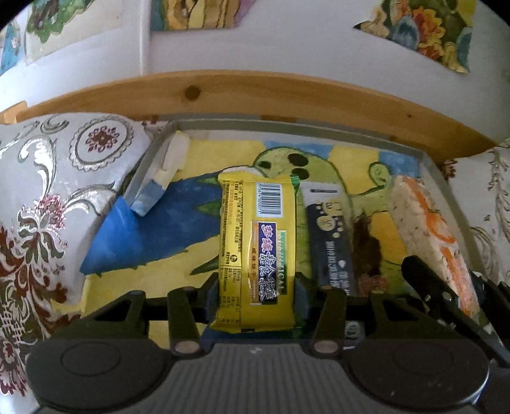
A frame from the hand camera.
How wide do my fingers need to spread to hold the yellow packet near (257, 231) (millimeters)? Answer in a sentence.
The width of the yellow packet near (257, 231) is 45 millimetres.
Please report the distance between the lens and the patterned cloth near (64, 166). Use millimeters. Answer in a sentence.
From the lens, the patterned cloth near (64, 166) is about 165 millimetres away.
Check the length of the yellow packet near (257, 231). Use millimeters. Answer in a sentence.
Measured end to end, the yellow packet near (257, 231) is approximately 97 millimetres.
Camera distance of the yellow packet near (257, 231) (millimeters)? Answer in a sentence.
The distance from the camera to the yellow packet near (257, 231) comes out to 143 millimetres.
